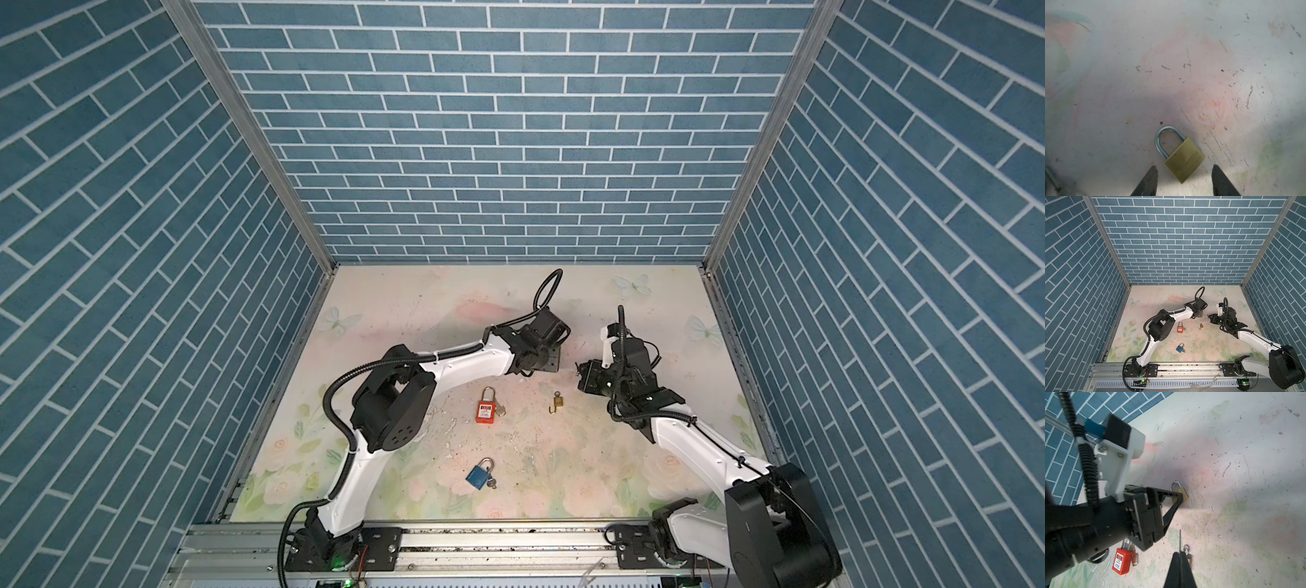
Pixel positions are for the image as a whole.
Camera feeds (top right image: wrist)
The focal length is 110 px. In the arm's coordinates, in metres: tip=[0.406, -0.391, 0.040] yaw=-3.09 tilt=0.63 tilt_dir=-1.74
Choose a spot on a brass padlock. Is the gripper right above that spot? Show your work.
Brass padlock: at (1184, 161)
Where the gripper would land: (1180, 164)
Gap right in the picture ≈ 0.005 m
Gap up in the picture ≈ 0.003 m
Picture right, in the arm's axes = (cos(yaw), sin(yaw)) = (cos(-3.09), sin(-3.09)) = (-0.999, -0.052)
Picture up, in the arm's axes = (-sin(yaw), cos(yaw)) = (0.052, -0.999)
Move = gap right · picture right + gap up · picture up = 0.005 · (-0.999, -0.052) + 0.003 · (0.052, -0.999) = (-0.005, -0.003) m
Target = tip + move = (0.406, -0.391) + (-0.005, -0.003) = (0.401, -0.394) m
Distance to move = √((-0.005)² + (-0.003)²) = 0.006 m
Lined up (within 0.02 m)? 0.006 < 0.02, so yes
